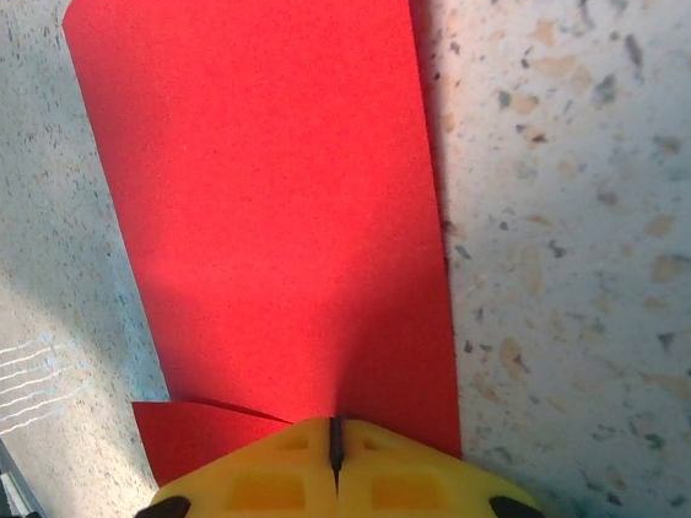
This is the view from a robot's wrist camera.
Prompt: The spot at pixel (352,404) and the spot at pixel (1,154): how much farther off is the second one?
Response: 0.149 meters

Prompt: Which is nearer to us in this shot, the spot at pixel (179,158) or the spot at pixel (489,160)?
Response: the spot at pixel (489,160)

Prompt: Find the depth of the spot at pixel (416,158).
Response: 0.069 meters

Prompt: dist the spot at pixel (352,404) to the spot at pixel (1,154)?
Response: 0.245 meters

